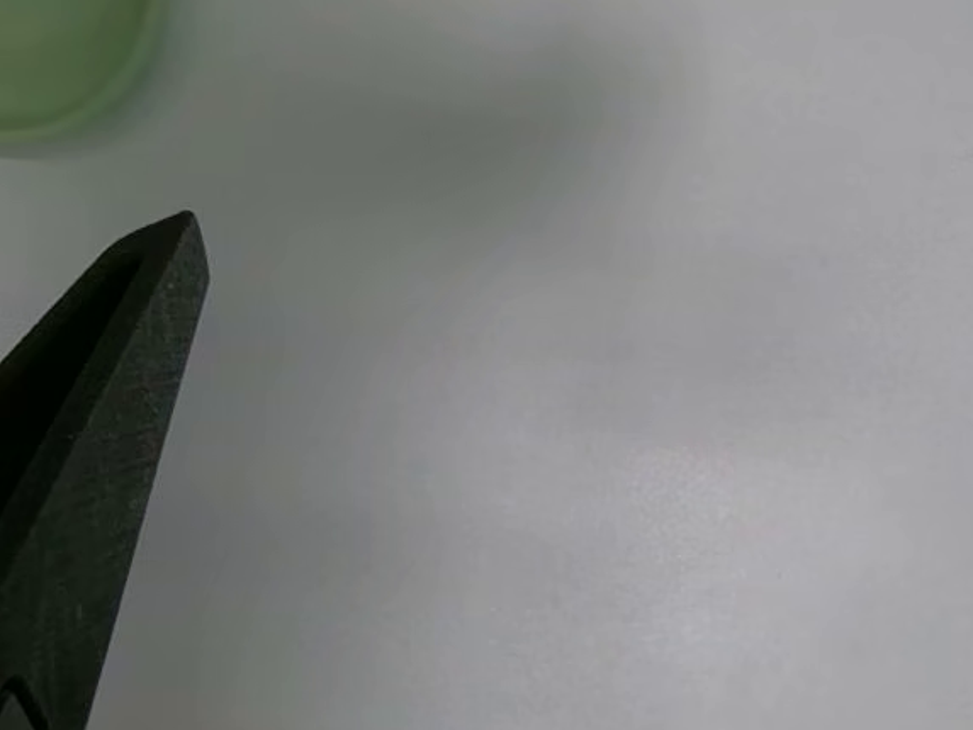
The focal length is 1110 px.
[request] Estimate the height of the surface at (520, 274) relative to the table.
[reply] Its height is 0.000 m.
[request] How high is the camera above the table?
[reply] The camera is at 0.256 m.
